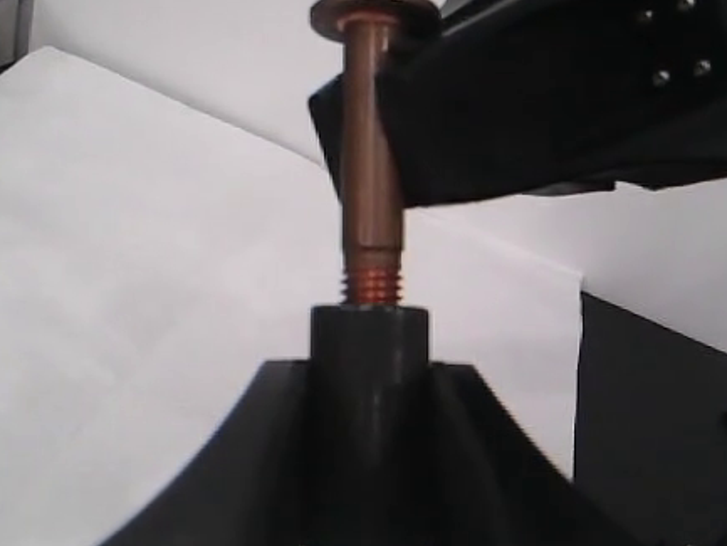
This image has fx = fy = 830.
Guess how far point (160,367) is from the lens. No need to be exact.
52 cm.

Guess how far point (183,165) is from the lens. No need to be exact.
71 cm.

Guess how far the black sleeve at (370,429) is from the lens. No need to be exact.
11 cm.

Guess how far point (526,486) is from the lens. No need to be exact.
8 cm.

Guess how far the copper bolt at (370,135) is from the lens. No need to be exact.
12 cm.

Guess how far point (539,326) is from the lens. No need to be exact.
69 cm.

